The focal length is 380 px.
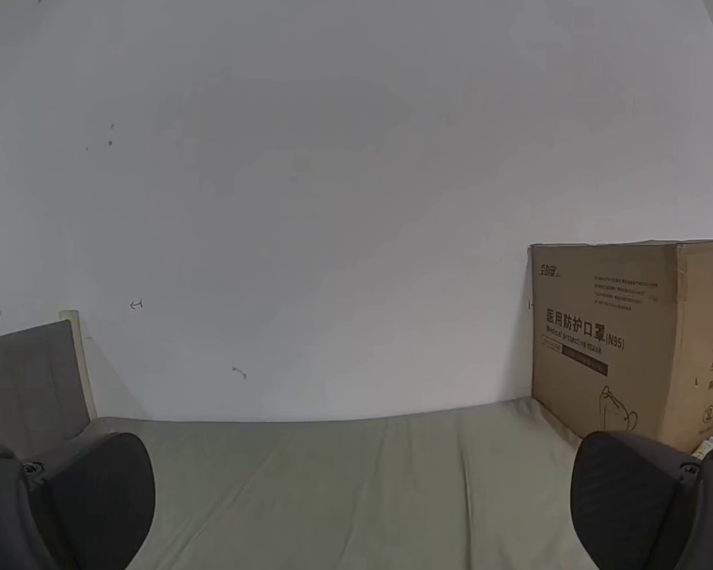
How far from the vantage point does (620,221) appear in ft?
3.520

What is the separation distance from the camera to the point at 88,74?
38.88 inches

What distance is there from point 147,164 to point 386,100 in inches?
30.51

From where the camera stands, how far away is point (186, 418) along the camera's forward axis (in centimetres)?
110.6

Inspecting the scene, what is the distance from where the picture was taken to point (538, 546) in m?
0.482

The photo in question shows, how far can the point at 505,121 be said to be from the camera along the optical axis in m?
1.039

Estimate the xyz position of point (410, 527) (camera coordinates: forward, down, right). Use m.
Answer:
(0.593, 0.445, 0.097)

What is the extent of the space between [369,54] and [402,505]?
1.201 metres

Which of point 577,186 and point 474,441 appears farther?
point 577,186

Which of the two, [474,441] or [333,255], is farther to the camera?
[333,255]

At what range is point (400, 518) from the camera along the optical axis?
0.620 m

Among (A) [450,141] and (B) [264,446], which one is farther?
(A) [450,141]

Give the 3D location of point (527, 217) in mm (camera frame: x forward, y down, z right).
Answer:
(1073, -204, 532)

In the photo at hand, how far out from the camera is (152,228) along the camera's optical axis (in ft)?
3.434

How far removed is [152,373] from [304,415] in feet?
1.677

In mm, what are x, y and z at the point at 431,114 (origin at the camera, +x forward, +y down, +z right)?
(1034, -510, 227)

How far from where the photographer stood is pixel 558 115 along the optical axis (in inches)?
40.82

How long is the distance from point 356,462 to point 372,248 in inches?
22.87

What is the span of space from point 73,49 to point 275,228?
44.31 inches

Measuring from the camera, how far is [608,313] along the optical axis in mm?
713

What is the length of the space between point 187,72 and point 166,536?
1256 mm
